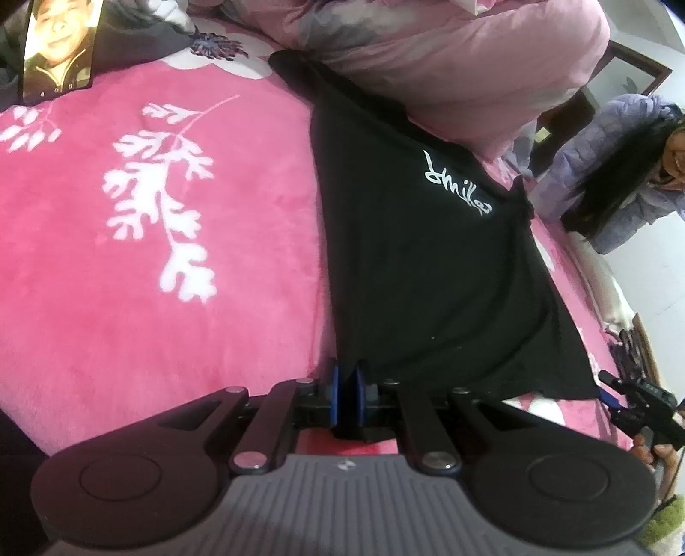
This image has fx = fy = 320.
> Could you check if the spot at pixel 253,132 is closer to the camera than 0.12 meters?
no
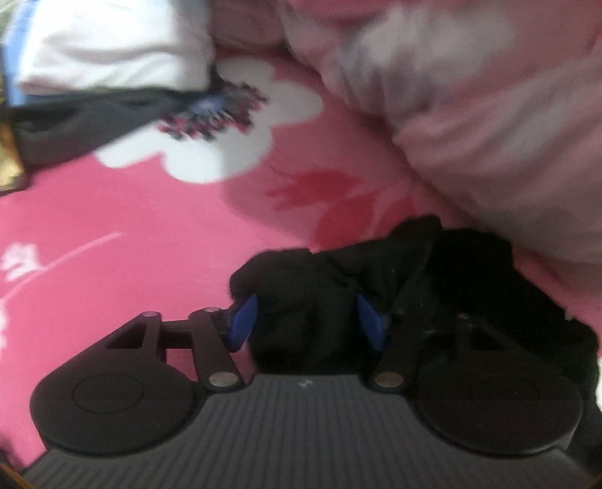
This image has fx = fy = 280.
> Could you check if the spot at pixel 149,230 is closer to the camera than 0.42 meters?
yes
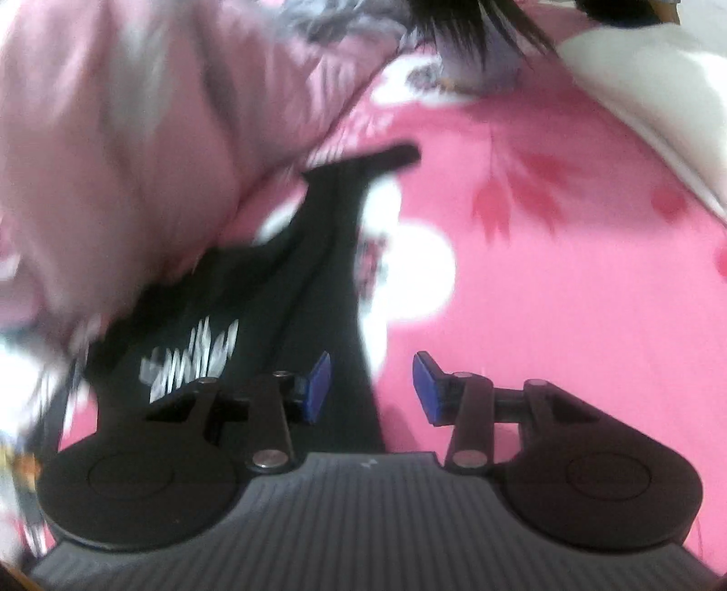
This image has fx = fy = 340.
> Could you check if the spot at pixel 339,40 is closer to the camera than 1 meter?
yes
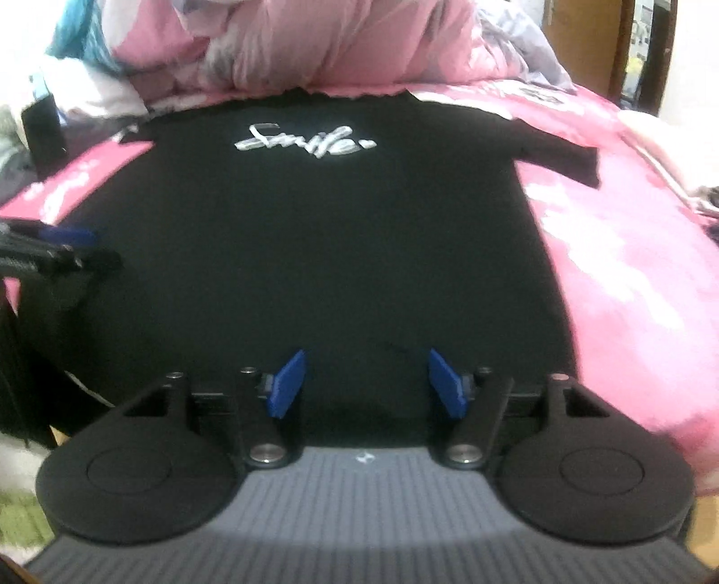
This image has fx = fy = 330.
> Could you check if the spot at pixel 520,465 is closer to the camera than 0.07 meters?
yes
